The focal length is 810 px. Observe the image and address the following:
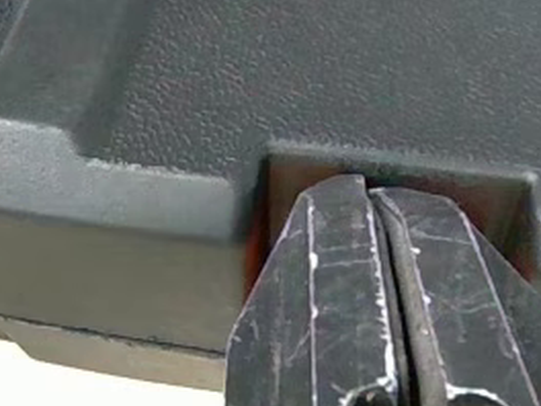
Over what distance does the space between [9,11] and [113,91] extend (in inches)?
0.98

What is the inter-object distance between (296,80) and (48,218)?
3.9cm

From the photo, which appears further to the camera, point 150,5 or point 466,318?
point 150,5

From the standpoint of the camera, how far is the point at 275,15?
0.122 metres

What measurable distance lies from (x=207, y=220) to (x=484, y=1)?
5.7cm

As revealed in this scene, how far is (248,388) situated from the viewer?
6.6 cm

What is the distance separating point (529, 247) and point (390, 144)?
0.90 inches

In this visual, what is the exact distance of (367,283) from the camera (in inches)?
3.02

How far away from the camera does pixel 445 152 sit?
4.19 inches

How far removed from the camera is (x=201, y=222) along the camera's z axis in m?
0.107

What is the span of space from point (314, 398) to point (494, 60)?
7.2 cm

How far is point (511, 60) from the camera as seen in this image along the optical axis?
0.384 ft

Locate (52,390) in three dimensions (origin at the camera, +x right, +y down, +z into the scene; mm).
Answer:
(-40, 35, 152)

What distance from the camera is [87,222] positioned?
109 mm

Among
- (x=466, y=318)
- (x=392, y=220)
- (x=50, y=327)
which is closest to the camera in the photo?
(x=466, y=318)

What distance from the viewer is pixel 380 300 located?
0.240ft

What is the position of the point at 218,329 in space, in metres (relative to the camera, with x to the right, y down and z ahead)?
(-0.008, 0.020, 0.126)

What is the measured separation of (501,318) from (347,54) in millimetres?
57

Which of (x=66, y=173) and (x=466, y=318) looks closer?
(x=466, y=318)

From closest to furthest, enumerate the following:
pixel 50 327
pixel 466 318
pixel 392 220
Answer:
1. pixel 466 318
2. pixel 392 220
3. pixel 50 327

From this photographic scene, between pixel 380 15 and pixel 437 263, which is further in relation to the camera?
pixel 380 15

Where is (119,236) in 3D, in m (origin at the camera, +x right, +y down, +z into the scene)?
(-0.020, 0.005, 0.110)

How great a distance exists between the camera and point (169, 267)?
0.374 feet
